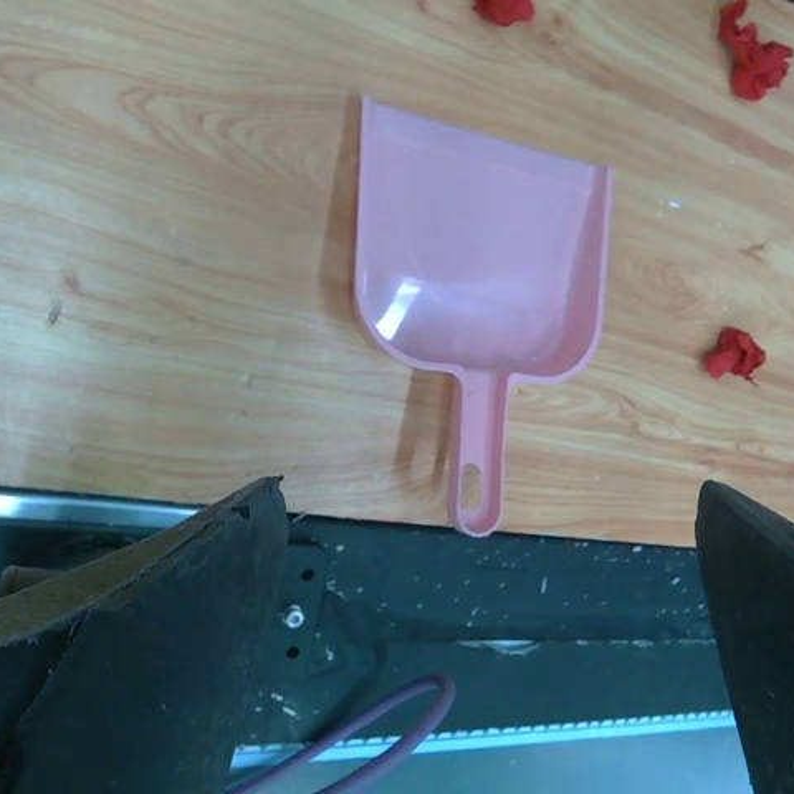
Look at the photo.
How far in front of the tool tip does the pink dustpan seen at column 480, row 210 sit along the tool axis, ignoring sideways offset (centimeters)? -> ~23 centimeters
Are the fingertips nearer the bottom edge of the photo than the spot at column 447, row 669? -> no
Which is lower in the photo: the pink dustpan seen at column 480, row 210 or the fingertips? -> the fingertips
